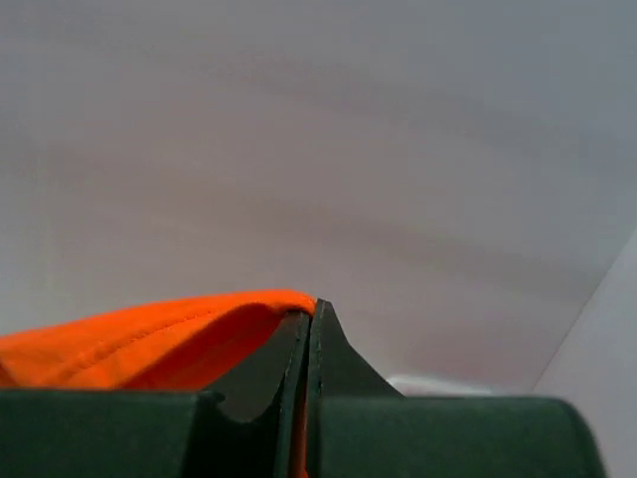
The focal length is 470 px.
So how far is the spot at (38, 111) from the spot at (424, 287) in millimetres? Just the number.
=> 582
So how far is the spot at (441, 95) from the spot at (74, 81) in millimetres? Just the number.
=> 458
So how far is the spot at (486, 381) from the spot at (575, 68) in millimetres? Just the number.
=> 504
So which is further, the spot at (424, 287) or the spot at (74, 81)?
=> spot at (424, 287)
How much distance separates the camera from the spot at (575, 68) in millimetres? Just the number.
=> 554
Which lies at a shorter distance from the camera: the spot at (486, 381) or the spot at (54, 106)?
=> spot at (54, 106)
